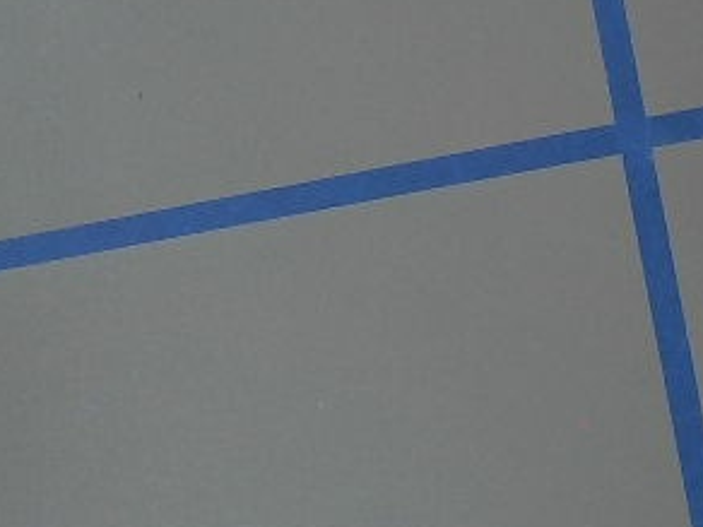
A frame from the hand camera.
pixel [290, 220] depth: 37.1 centimetres
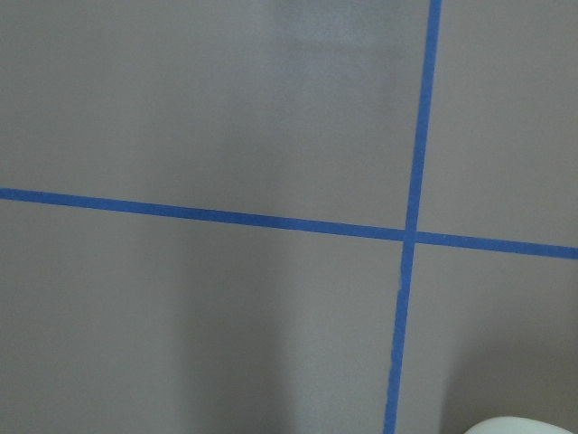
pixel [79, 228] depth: 36.9 centimetres
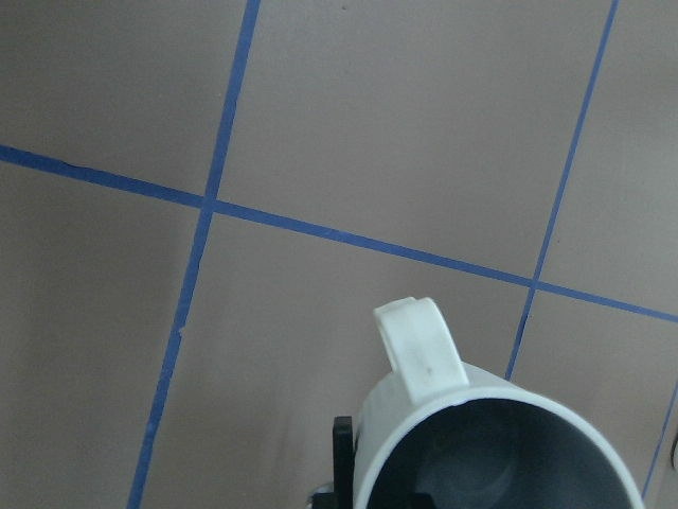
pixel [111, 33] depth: 33.4 centimetres
